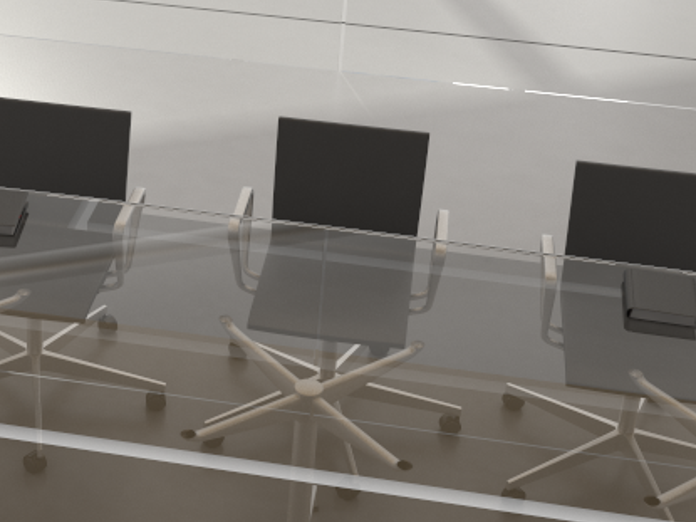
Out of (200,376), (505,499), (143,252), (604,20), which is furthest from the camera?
(604,20)

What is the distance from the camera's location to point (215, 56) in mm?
6502

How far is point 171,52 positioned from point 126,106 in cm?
60

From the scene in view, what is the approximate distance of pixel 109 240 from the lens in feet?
11.9

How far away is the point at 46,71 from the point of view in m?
6.25

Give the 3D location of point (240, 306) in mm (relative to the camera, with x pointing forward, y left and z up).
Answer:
(3410, 246, -103)

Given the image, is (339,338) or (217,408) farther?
(339,338)

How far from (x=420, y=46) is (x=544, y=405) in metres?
3.43

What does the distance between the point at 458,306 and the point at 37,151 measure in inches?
53.5

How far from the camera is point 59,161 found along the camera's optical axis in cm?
414

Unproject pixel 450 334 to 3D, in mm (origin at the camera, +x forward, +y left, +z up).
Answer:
(3384, -226, -162)

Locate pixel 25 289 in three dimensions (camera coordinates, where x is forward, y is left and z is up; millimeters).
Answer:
(3393, 740, -67)

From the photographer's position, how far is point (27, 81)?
20.1 feet

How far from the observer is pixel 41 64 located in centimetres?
630

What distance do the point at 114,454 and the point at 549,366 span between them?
38.7 inches

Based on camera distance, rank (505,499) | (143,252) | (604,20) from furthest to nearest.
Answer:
1. (604,20)
2. (143,252)
3. (505,499)

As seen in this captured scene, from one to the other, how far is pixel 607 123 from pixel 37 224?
319 cm

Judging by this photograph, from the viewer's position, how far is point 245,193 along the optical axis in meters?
4.05

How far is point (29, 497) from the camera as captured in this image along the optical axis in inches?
109

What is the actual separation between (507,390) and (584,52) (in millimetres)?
3384

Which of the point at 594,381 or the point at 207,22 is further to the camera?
the point at 207,22

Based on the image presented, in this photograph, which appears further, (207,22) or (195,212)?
(207,22)

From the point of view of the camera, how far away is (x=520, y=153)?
5.90 m
